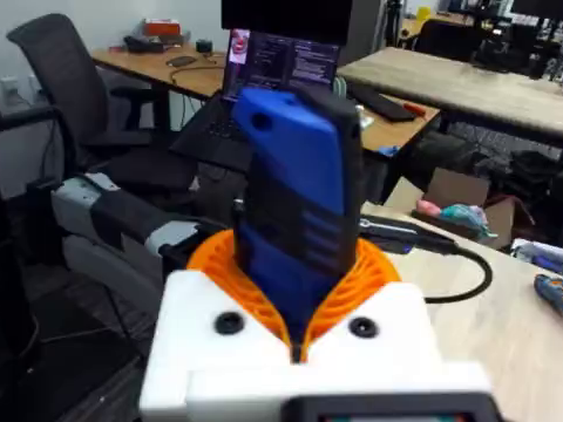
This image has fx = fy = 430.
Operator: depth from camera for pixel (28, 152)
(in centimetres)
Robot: It's about 209.3 centimetres away.
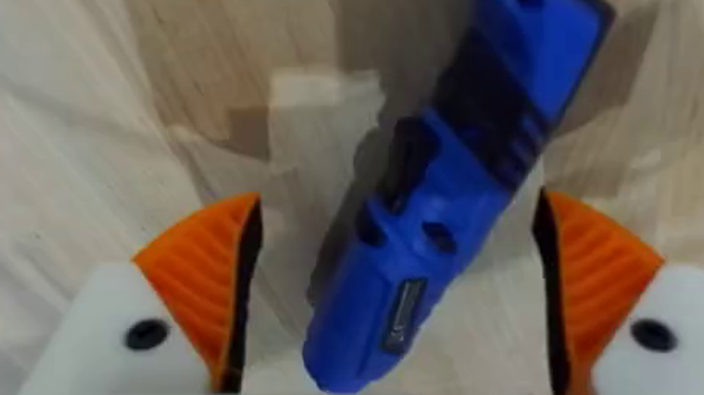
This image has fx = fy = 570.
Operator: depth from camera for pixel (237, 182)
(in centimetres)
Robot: It's about 23.3 centimetres away.
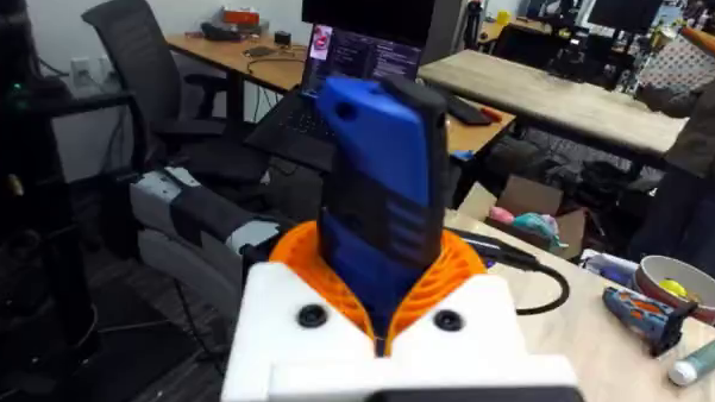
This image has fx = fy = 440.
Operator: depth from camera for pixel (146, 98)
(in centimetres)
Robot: It's about 155.6 centimetres away.
